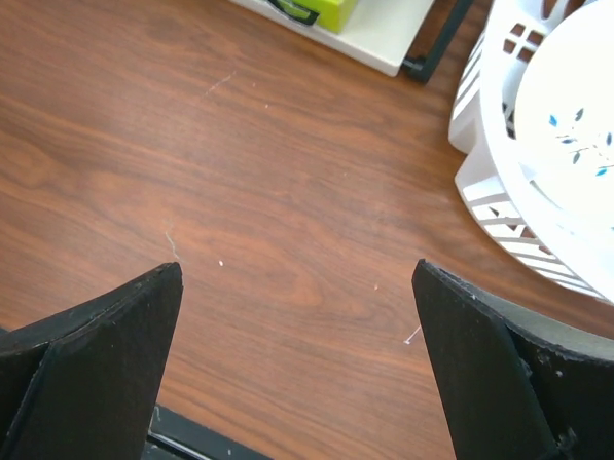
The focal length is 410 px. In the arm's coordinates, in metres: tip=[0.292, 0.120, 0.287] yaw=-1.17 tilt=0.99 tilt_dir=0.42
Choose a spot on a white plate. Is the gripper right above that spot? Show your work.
White plate: at (579, 142)
Spot straight below the gripper: (308, 265)
Error right in the picture: about 0.252 m
Error up in the picture: about 0.114 m
Picture right, in the arm's axes = (cos(yaw), sin(yaw)) = (cos(-1.17), sin(-1.17)) = (0.390, -0.921)
Picture up, in the arm's axes = (-sin(yaw), cos(yaw)) = (0.921, 0.390)
Move = error right * picture right + error up * picture up = 0.252 * (0.390, -0.921) + 0.114 * (0.921, 0.390) = (0.203, -0.188) m
New position = tip + move = (0.292, 0.120) + (0.203, -0.188) = (0.495, -0.068) m
Length of the move = sqrt(0.203^2 + (-0.188)^2) = 0.277 m
Lined up (within 0.02 m)? 0.277 >= 0.02, so no
